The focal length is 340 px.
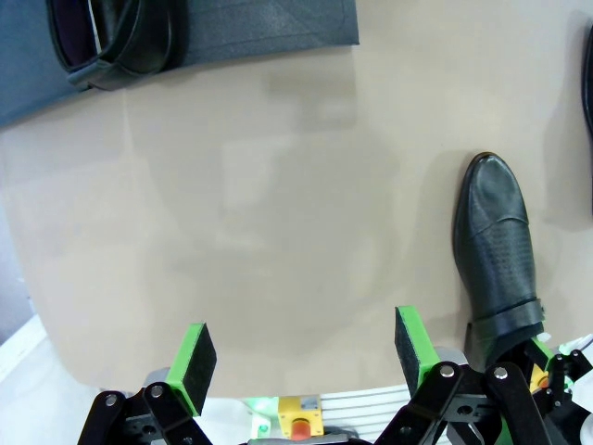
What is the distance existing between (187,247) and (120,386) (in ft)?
0.87

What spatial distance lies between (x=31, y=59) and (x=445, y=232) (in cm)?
43.7

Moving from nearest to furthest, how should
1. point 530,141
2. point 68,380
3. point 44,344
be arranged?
point 530,141 < point 44,344 < point 68,380

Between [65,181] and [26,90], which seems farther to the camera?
[65,181]

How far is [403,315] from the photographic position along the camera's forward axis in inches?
4.80

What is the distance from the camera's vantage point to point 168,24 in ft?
0.61

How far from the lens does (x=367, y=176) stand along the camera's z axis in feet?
1.01

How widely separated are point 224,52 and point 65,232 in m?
0.28

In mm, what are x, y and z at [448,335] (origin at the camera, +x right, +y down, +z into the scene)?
(181, 128, 362)

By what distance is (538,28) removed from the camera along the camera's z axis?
0.817 feet

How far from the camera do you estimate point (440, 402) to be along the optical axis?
0.08m

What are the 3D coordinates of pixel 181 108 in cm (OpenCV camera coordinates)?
(-11.1, -11.3, 29.0)

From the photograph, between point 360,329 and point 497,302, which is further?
point 360,329

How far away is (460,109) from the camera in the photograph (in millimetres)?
285

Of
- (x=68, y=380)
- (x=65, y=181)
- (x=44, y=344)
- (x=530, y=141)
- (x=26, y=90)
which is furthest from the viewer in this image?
(x=68, y=380)

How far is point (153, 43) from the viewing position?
0.17 meters

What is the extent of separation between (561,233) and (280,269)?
340 mm

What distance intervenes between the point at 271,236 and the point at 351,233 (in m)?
0.08

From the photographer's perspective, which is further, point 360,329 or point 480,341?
point 360,329

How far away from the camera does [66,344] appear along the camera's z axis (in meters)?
0.39

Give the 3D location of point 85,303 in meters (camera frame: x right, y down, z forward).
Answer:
(-0.271, 0.096, 0.361)

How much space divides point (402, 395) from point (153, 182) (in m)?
0.56

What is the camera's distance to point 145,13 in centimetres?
14.4
